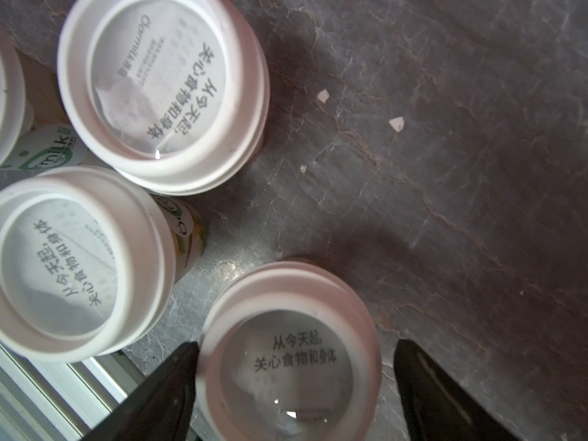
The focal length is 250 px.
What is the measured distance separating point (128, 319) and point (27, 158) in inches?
3.87

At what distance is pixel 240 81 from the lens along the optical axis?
79 mm

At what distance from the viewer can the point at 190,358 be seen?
88 millimetres

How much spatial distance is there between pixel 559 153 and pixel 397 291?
124mm

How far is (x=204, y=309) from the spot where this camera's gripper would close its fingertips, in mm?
97

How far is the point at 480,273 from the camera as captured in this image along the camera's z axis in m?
0.16

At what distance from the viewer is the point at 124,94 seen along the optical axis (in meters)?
0.09

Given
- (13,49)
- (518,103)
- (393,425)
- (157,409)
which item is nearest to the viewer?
(157,409)

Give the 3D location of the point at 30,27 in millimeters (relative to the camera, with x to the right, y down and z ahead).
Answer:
(-174, -119, 160)

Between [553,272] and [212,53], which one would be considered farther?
[553,272]

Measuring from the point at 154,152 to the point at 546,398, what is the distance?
0.26 metres

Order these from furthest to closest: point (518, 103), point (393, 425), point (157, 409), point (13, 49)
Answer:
point (393, 425) → point (518, 103) → point (13, 49) → point (157, 409)

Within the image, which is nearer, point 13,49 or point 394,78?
point 13,49

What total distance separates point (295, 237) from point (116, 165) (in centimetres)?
10.3

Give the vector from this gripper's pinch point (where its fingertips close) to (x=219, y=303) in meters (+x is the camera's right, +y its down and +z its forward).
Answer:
(-0.027, -0.022, -0.010)

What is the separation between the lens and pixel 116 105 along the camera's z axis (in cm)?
9.0

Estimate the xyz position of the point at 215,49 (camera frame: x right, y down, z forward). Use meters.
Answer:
(-0.026, -0.053, 0.081)

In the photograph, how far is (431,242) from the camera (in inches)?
6.19

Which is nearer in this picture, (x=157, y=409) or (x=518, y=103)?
(x=157, y=409)

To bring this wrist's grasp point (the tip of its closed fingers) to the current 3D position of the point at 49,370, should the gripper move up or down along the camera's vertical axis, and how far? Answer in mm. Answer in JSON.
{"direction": "down", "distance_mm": 53}

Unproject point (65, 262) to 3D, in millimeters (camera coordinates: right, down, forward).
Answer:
(-95, 16, 103)

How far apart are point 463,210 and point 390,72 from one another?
0.300 ft

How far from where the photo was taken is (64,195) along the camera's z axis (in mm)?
86

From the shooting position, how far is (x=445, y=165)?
0.15 metres

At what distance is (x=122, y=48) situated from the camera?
0.09 meters

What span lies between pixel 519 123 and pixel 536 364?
5.62 inches

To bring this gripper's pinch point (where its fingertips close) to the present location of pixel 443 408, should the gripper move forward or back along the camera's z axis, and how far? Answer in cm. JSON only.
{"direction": "back", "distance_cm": 3.0}
